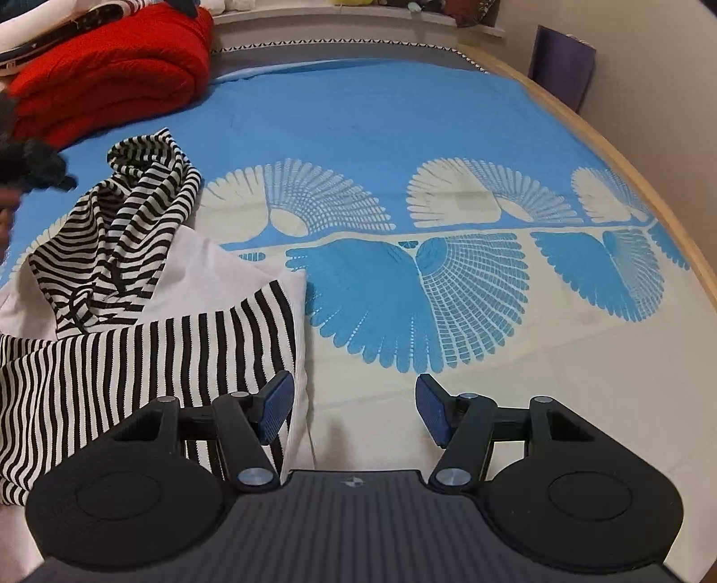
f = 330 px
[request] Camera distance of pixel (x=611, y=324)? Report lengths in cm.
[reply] 29.6 cm.
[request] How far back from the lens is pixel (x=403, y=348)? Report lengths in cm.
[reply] 27.4 cm.
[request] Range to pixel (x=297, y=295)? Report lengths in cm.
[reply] 27.7 cm.
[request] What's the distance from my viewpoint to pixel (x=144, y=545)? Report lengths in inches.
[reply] 1.3 in.
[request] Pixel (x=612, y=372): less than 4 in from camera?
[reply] No.
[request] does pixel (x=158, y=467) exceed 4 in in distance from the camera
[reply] No.
